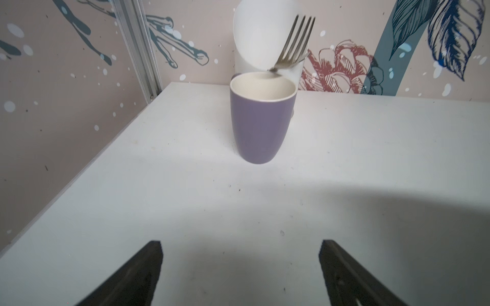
The gap between the jaw tips and the purple cup at <261, 124> is about 13 centimeters.
